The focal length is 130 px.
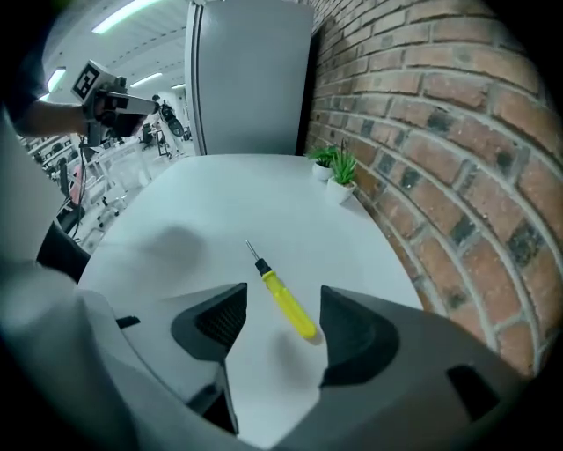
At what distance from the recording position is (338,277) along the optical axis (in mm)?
163

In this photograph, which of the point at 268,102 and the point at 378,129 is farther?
the point at 268,102

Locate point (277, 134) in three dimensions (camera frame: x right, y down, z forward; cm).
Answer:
(-2.8, -44.4, 59.2)

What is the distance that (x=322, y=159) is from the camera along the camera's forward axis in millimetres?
337

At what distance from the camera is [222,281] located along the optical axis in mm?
147

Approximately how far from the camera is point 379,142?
0.22 metres

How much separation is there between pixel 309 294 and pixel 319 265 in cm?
4.4

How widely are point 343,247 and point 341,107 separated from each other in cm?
43.7

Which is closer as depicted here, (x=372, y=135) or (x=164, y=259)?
(x=164, y=259)

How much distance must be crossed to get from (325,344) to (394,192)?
0.27 metres

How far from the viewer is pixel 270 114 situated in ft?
1.71

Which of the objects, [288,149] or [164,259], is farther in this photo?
[288,149]

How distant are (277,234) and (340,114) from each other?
1.444ft

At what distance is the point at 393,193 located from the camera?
210 millimetres

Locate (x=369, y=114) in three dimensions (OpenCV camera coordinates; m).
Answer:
(0.205, -0.262, 0.231)

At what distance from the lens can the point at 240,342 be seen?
10.4cm

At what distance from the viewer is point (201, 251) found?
0.565 feet

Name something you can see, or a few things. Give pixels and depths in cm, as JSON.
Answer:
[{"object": "screwdriver", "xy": [281, 299], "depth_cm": 13.2}]
